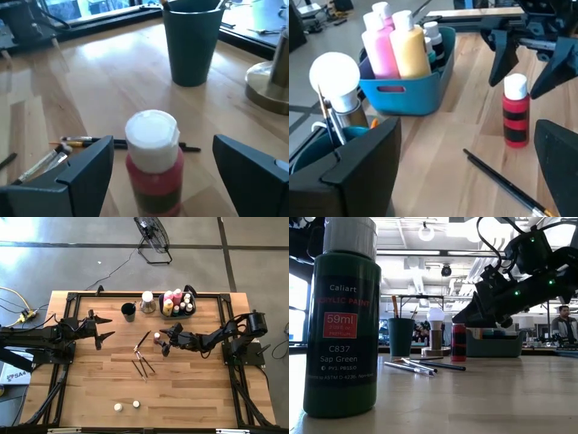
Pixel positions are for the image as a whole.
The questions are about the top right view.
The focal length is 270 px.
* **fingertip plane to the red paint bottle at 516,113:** 206 millimeters
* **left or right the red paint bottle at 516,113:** right
